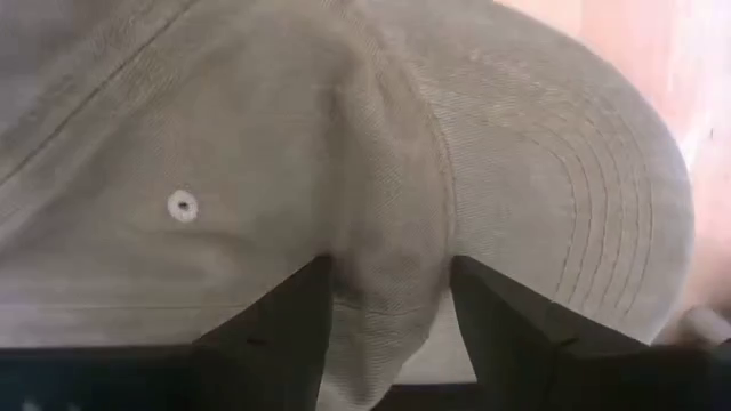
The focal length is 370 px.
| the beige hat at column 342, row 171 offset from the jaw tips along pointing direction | 0.3in. |
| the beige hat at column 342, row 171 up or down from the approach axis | Up. |
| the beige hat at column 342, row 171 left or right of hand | Left. |
